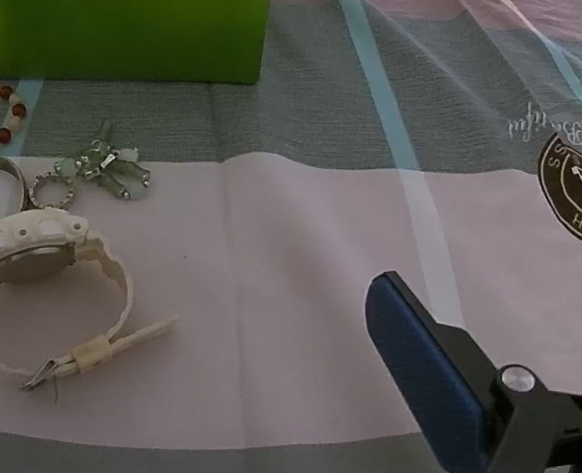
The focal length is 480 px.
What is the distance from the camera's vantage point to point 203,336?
18.0cm

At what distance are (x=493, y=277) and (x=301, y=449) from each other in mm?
121

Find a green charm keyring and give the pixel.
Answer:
(99, 170)

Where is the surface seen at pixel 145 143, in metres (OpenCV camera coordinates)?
(-0.071, -0.045, 0.225)

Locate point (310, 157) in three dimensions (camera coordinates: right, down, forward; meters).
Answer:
(0.010, -0.039, 0.240)

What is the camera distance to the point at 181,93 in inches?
9.80

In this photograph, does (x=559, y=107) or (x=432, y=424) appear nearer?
(x=432, y=424)

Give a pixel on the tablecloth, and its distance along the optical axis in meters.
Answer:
[447, 119], 0.277 meters

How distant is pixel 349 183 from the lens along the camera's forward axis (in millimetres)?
236

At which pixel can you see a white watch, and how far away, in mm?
(44, 283), 175 mm

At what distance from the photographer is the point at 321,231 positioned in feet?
0.710

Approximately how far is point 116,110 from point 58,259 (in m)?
0.106

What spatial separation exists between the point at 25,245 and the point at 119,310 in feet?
0.158

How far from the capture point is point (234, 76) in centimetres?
25.3

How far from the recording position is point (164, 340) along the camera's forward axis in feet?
0.578

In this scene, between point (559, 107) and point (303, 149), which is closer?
point (303, 149)

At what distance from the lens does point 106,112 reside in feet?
0.757

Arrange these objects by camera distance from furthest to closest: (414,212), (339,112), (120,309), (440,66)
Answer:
(440,66) → (339,112) → (414,212) → (120,309)

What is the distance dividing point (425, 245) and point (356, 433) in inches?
3.69

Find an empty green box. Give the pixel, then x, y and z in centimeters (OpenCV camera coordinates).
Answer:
(48, 17), at (-11.9, -10.8, 20.0)

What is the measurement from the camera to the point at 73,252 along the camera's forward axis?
6.37 inches
